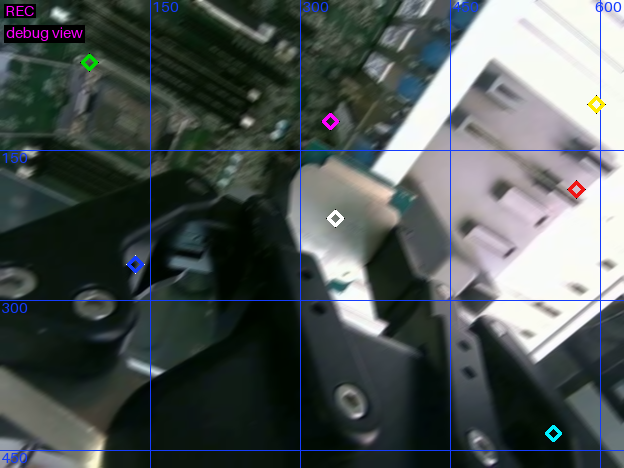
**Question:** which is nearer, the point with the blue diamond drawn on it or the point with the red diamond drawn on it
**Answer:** the point with the blue diamond drawn on it

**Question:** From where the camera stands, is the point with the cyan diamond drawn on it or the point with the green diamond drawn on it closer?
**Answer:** the point with the cyan diamond drawn on it

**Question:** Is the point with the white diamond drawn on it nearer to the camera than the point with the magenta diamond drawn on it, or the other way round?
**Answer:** the point with the white diamond drawn on it

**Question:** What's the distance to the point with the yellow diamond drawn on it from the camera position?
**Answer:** 337 millimeters

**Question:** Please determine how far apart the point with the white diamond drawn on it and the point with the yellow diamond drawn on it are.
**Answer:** 330 millimeters

